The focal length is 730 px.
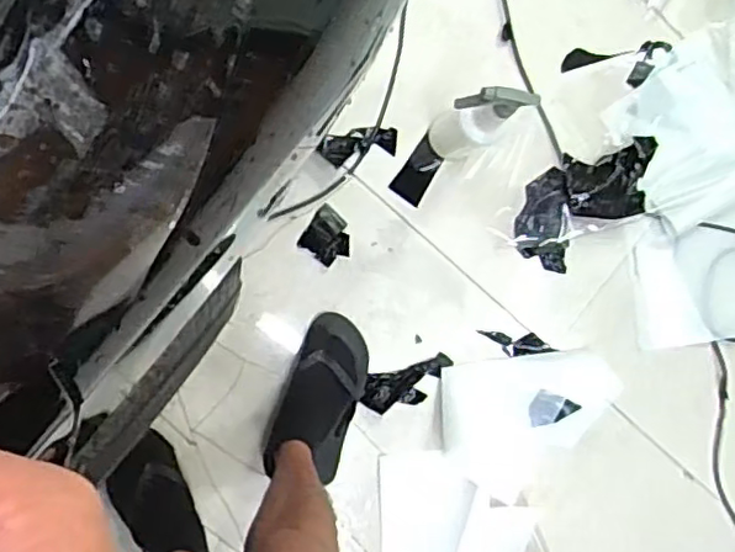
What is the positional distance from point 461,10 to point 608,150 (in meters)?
0.352

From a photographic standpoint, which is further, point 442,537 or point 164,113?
point 442,537

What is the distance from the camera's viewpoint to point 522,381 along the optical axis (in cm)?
126.9

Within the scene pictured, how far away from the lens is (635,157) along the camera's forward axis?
4.225ft

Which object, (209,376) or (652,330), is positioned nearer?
(209,376)

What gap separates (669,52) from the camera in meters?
1.315

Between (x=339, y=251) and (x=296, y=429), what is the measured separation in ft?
1.003

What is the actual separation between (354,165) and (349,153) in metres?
0.022

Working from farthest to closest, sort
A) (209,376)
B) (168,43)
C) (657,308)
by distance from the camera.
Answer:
(657,308) > (209,376) > (168,43)

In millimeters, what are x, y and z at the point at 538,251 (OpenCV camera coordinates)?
(300, -42, 1289)

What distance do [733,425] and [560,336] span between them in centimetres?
62.0

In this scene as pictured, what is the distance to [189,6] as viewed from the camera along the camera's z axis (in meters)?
0.225

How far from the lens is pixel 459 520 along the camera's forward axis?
1.256 meters

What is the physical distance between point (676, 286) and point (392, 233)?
1.767ft

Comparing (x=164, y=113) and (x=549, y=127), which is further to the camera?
(x=549, y=127)

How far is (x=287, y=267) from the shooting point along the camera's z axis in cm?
121.8

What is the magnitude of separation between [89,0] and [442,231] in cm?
108.2

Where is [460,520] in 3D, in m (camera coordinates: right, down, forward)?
(0.160, 0.420, 1.257)

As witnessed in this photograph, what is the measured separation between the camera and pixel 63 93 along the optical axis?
0.204 m

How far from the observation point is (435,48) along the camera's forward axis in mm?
1247

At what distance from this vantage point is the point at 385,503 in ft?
4.087

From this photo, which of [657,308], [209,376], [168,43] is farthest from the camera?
[657,308]

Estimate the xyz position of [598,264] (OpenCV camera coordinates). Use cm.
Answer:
(40.8, -2.1, 129.3)
